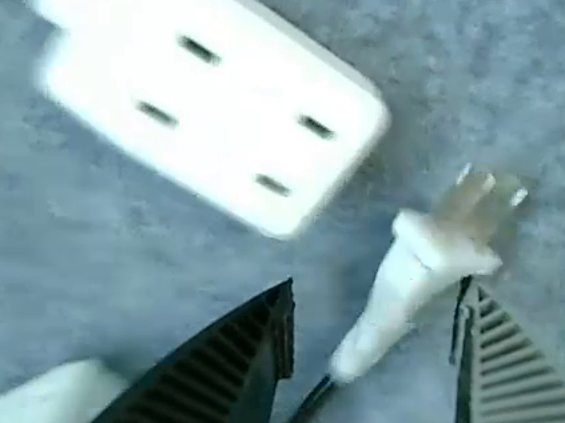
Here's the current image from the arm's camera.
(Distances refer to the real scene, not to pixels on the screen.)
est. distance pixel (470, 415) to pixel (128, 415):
50 millimeters
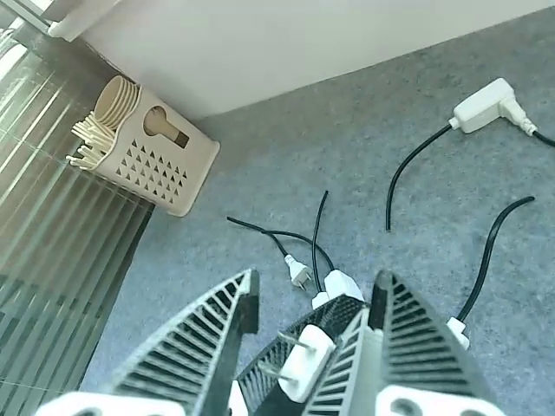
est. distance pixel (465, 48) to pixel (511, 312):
289 millimeters
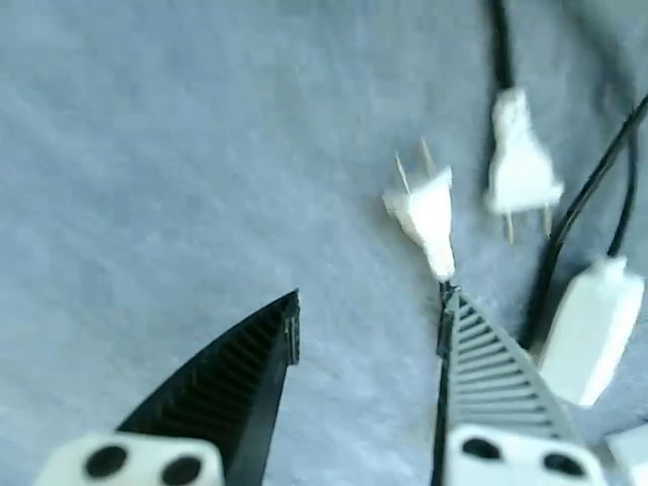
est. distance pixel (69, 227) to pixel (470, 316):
148 millimeters
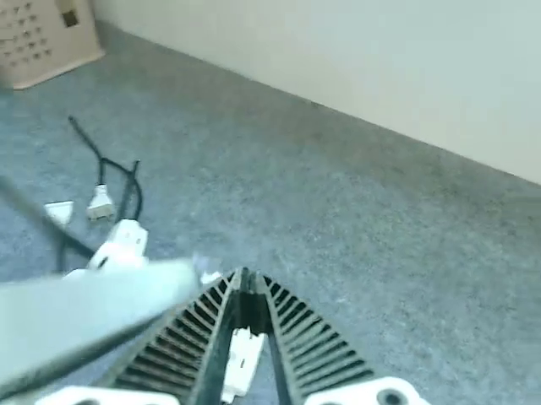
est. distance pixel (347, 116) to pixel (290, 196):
162 millimeters
